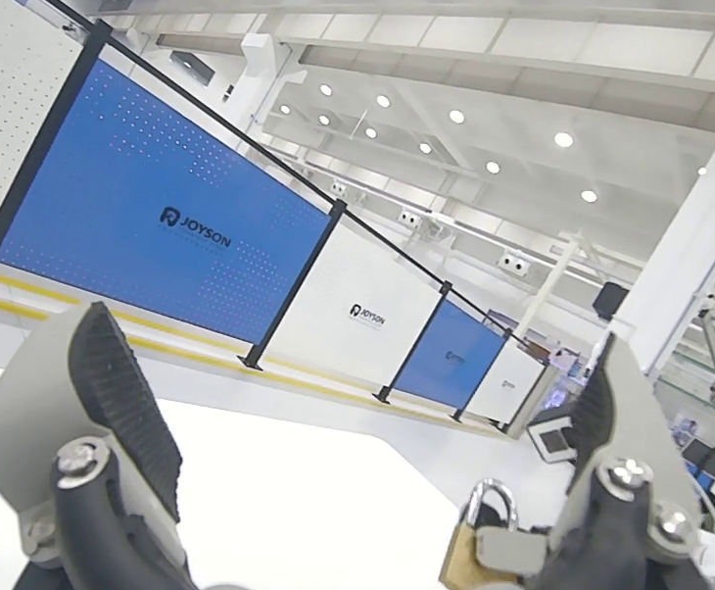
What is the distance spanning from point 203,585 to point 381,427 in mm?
2934

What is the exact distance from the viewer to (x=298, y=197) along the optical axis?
2.652 metres

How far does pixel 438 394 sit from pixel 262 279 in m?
2.429

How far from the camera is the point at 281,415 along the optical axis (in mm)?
2434

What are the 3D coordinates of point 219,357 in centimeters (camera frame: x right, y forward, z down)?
(-78.3, 268.0, 35.4)

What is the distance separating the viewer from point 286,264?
9.125 feet

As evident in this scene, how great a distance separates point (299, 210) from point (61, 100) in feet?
3.966

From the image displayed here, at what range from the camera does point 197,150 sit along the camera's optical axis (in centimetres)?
221.2

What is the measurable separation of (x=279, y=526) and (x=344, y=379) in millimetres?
3108

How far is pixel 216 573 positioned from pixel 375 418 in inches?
117.72

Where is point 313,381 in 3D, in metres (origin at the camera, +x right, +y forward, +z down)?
(-0.305, 3.274, 0.607)

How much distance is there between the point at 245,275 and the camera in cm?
264.0

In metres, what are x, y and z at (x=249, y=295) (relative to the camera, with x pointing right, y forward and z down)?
(-0.618, 2.710, 0.004)

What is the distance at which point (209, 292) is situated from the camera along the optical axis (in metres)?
2.550

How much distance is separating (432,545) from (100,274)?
2.057 meters

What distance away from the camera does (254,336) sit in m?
2.860

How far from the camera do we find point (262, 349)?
2915mm

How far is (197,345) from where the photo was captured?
2645 millimetres
